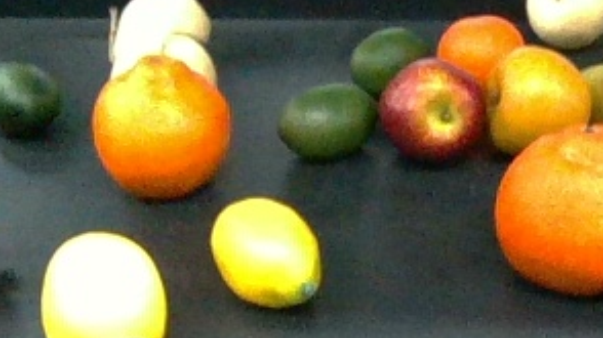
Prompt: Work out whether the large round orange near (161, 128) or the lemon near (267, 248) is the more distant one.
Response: It would be the large round orange.

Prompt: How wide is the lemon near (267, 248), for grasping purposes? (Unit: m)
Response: 0.067 meters wide.

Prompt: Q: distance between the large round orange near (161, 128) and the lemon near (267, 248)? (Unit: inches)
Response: It comes to 6.1 inches.

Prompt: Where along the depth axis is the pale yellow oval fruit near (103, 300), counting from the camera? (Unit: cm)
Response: That's 44.0 centimeters.

